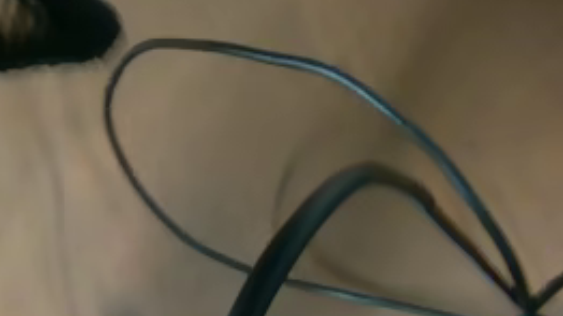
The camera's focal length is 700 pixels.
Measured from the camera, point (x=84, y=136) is 56.0 cm away.
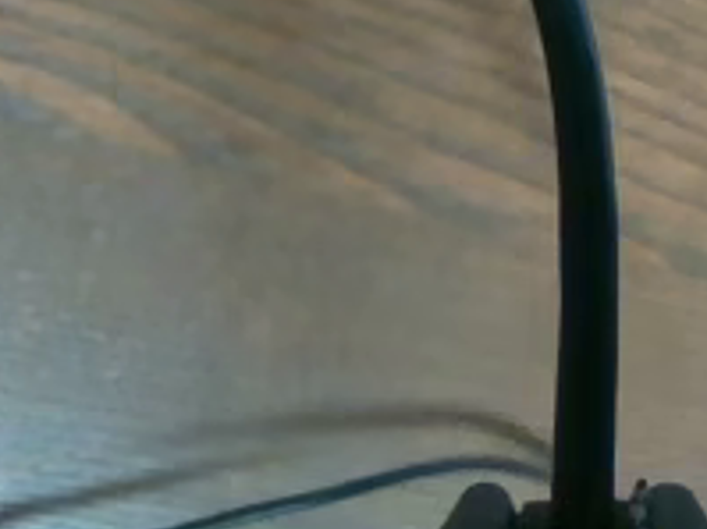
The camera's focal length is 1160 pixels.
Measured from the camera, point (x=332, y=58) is 36.0 cm away.
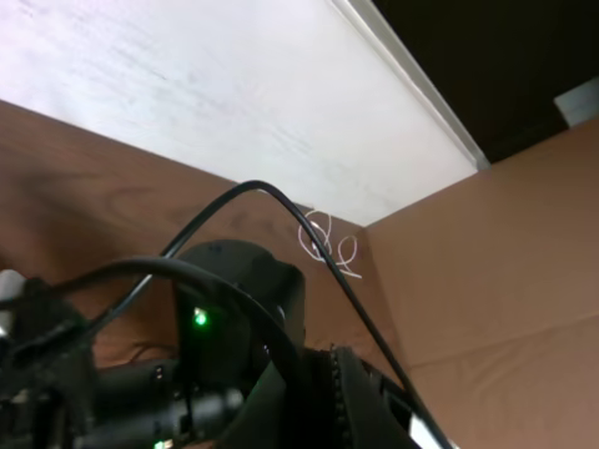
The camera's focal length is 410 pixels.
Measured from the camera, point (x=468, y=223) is 101.3 cm away.
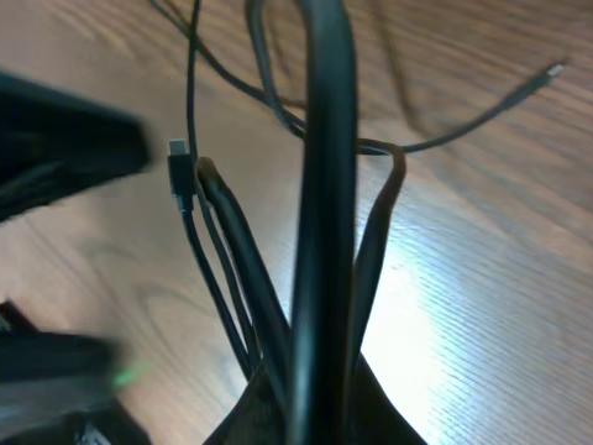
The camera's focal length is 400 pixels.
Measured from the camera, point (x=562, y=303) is 22.5 cm away.
